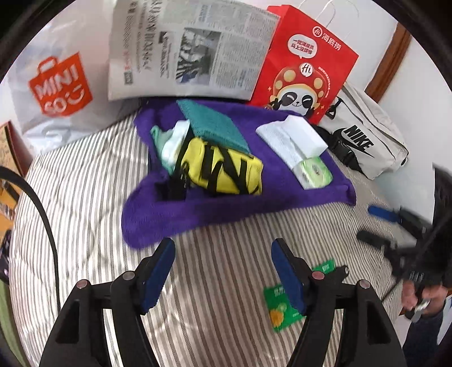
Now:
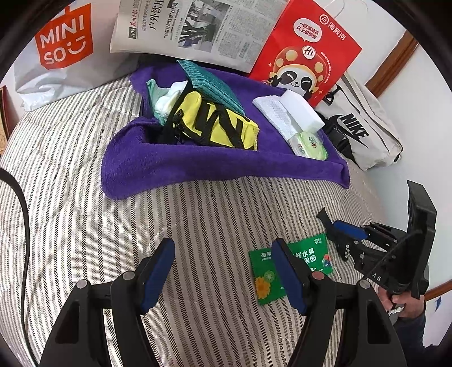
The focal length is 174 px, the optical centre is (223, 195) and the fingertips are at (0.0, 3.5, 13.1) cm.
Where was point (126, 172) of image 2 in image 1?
[144, 227]
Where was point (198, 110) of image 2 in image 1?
[202, 161]
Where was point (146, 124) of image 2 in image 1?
[156, 182]
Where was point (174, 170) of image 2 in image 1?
[186, 222]
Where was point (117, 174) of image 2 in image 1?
[136, 230]
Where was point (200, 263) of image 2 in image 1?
[215, 298]
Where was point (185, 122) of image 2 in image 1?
[191, 176]
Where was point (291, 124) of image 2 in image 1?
[295, 150]
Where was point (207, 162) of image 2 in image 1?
[216, 212]
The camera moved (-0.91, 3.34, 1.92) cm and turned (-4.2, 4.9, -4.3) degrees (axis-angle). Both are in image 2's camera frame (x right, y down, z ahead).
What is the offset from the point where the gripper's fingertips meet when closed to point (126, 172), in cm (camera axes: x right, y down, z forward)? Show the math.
In image 1: (144, 227)
Lens distortion: too large to triangulate
Estimated depth ≈ 12.8 cm
Right of the camera ≈ -8.0 cm
Down from the camera ≈ -2.0 cm
From the fingertips = (right, down, depth) − fingertips = (-8.0, -2.0, 12.8) − (0.0, 3.5, 13.1) = (-8.0, -5.5, -0.3) cm
Between the fingers? no
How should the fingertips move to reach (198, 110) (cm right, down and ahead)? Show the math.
In image 1: (202, 161)
Lens distortion: too large to triangulate
Estimated depth ≈ 15.9 cm
Right of the camera ≈ -2.5 cm
Down from the camera ≈ -8.6 cm
From the fingertips = (right, down, depth) − fingertips = (-2.5, -8.6, 15.9) − (0.0, 3.5, 13.1) = (-2.5, -12.1, 2.8) cm
Between the fingers? no
